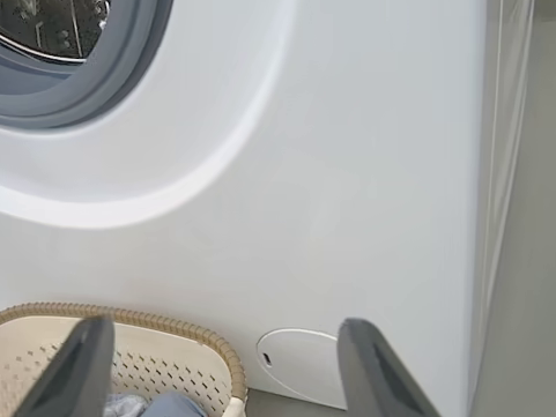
Of the spot at x=173, y=188 and the washing machine near x=347, y=113, which is a longer way from the camera?
[A] the spot at x=173, y=188
[B] the washing machine near x=347, y=113
A
Of the spot at x=145, y=351 and the spot at x=390, y=118, which is a longer way from the camera?
[A] the spot at x=390, y=118
[B] the spot at x=145, y=351
B
Of the spot at x=410, y=111 and the spot at x=83, y=366, which is a longer way from the camera?
[A] the spot at x=410, y=111
[B] the spot at x=83, y=366
A
Of the spot at x=194, y=49 and the spot at x=200, y=267, which is a longer way from the camera?
[A] the spot at x=194, y=49
[B] the spot at x=200, y=267
B
